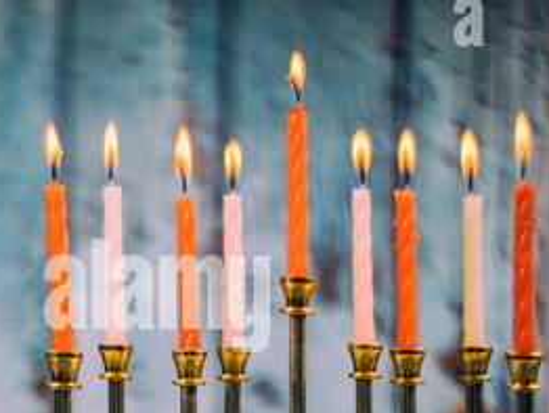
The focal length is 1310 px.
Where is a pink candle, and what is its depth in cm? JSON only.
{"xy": [114, 244], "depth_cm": 52.8}
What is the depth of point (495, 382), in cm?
67.9
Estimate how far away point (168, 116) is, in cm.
67.7
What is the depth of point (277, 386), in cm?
67.6
